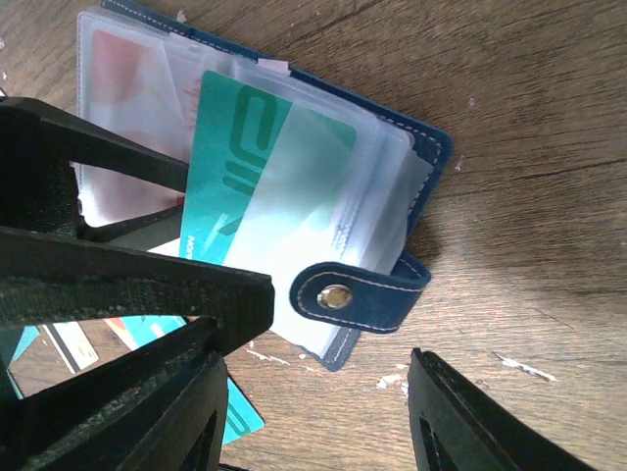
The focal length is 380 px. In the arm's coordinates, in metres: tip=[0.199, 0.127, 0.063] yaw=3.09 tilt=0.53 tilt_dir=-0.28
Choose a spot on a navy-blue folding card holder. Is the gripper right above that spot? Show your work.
Navy-blue folding card holder: at (384, 298)
Where the gripper would land: (359, 325)
Gap right in the picture ≈ 0.006 m
Gap up in the picture ≈ 0.008 m
Picture right, in the arm's axes = (cos(yaw), sin(yaw)) = (cos(3.09), sin(3.09)) = (-0.999, 0.052)
Picture up, in the arm's axes = (-sin(yaw), cos(yaw)) = (-0.052, -0.999)
Move = gap right * picture right + gap up * picture up = 0.006 * (-0.999, 0.052) + 0.008 * (-0.052, -0.999) = (-0.006, -0.008) m
Goal = tip + move = (0.199, 0.127) + (-0.006, -0.008) = (0.193, 0.119) m
Distance to move = sqrt((-0.006)^2 + (-0.008)^2) = 0.010 m
Lined up (within 0.02 m)? 0.010 < 0.02, so yes
